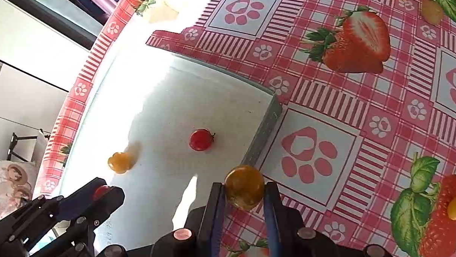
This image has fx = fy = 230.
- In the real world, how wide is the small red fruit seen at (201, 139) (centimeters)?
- 2.0 cm
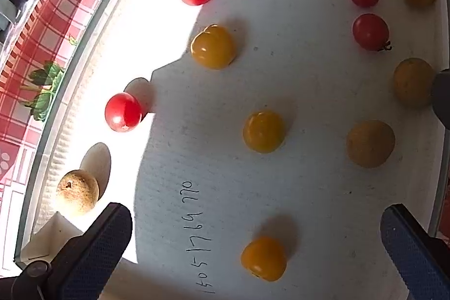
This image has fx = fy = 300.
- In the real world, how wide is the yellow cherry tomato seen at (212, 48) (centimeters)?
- 2.3 cm
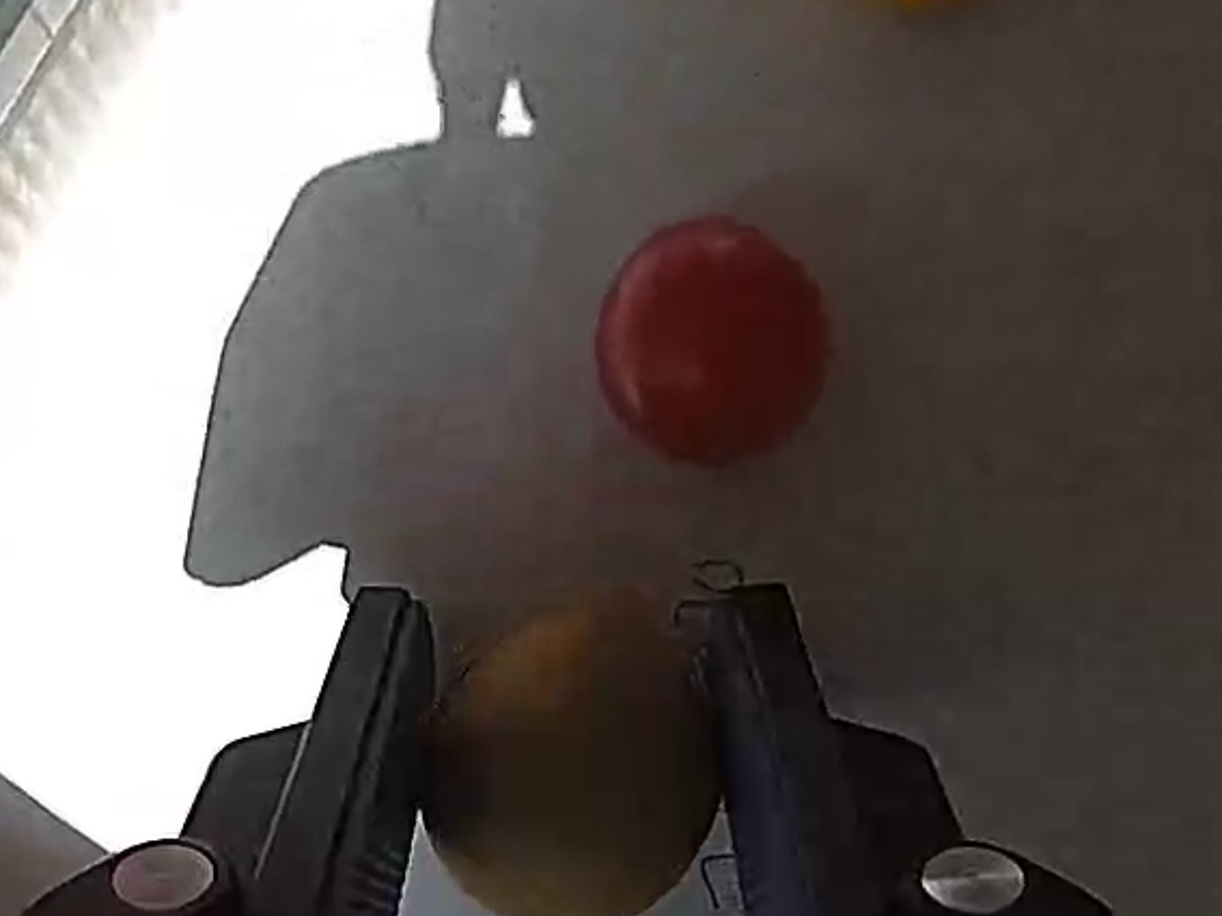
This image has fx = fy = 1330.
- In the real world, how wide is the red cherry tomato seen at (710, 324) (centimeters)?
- 2.2 cm
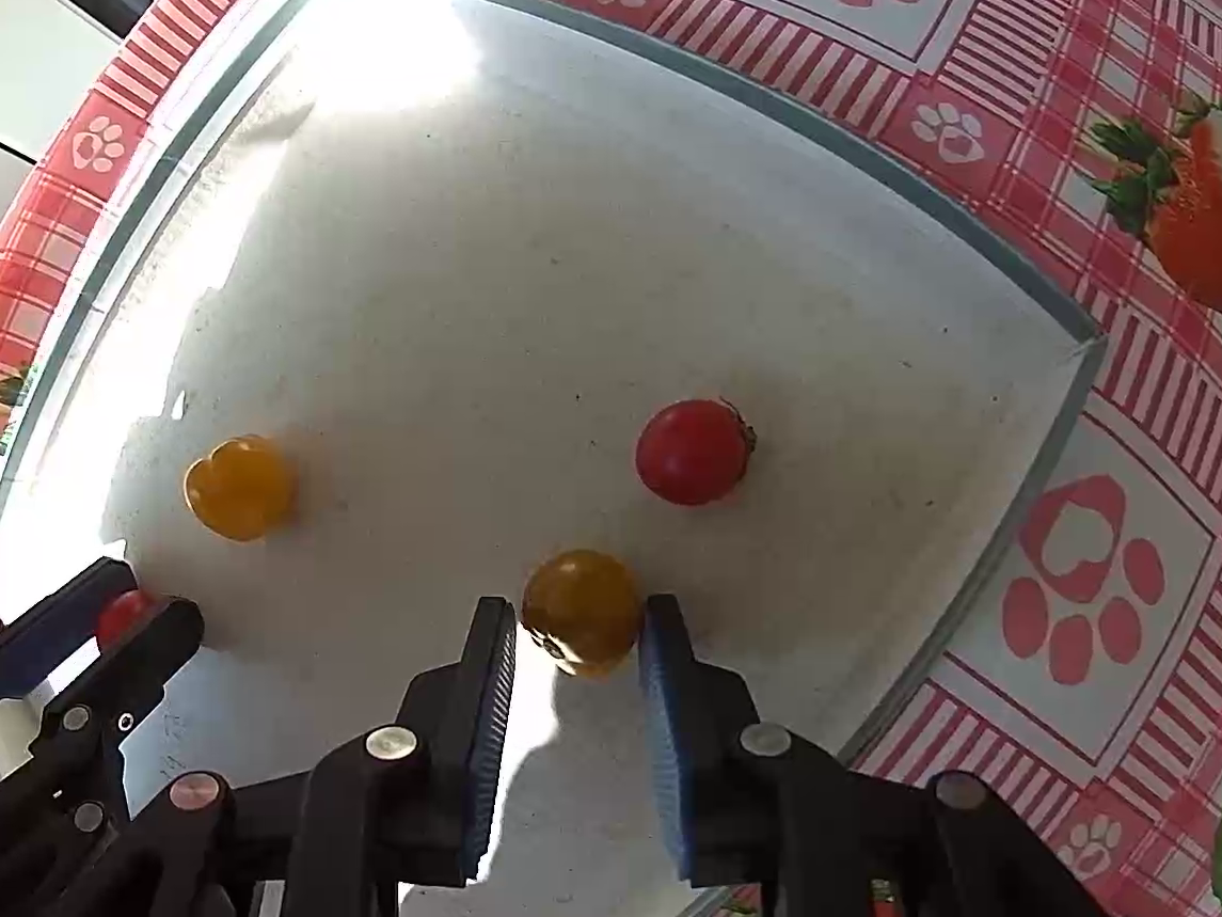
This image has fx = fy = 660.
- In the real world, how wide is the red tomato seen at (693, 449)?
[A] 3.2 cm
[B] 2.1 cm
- [B] 2.1 cm
